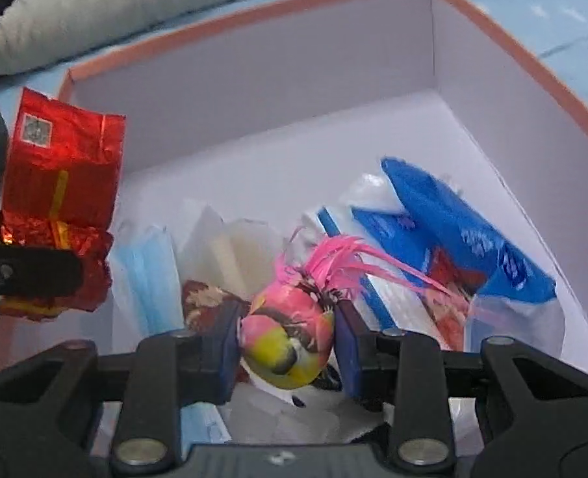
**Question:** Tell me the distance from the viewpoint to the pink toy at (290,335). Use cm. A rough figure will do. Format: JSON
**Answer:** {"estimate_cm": 13}

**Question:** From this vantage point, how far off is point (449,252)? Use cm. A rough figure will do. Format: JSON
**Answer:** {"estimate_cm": 23}

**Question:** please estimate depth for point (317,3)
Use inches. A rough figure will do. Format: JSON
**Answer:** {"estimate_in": 13}

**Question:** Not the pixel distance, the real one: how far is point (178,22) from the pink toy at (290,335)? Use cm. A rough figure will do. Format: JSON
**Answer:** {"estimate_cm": 56}

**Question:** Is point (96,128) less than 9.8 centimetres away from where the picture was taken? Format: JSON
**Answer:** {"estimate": false}

